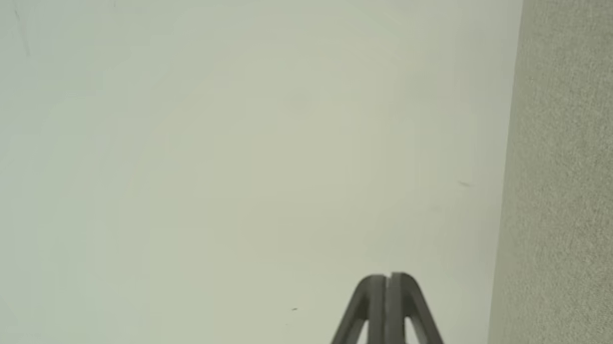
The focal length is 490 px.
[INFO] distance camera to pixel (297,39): 51.5 centimeters
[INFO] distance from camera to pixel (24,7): 54.2 centimeters
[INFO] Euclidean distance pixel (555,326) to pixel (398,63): 31.5 centimeters
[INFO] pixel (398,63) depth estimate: 51.0 centimeters
